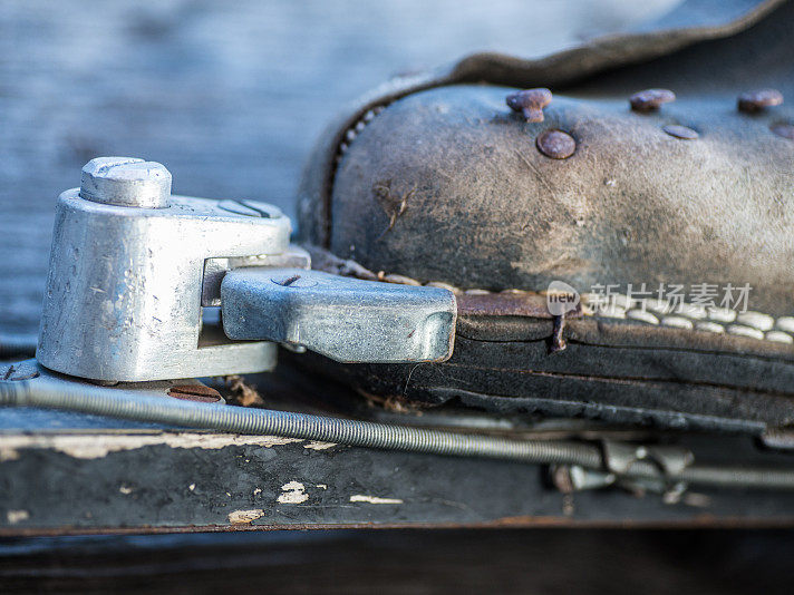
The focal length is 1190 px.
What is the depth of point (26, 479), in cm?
26.2
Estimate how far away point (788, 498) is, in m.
0.371
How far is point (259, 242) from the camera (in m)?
0.295
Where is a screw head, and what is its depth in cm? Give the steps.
Pixel: (126, 182)
Edge pixels: (81, 177), (171, 187)
Size in pixels = √((171 - 81)² + (187 - 177)²) = 91 px
True size ≈ 2.1 cm
Depth = focal length × true size / size in pixels = 1190 × 2.1 / 91 = 27.5 cm
